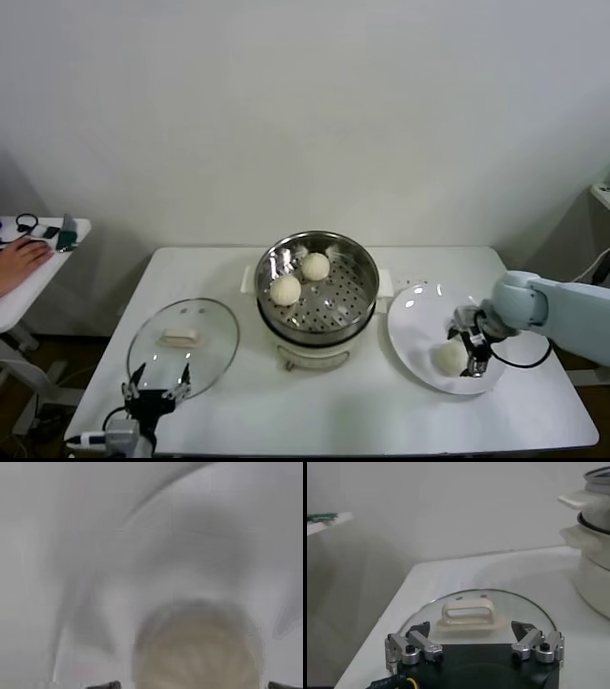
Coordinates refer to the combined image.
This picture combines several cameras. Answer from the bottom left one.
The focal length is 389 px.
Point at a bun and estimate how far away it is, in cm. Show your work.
Position in the image: (199, 663)
Edges: (132, 663), (263, 663)
Span in the image = 263 - 132 = 131 px
Physical span: about 8.8 cm
Depth = focal length * physical span / span in the image = 389 * 8.8 / 131 = 26.1 cm
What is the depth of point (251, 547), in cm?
25.3
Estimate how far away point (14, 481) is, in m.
0.250
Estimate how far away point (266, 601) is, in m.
0.260
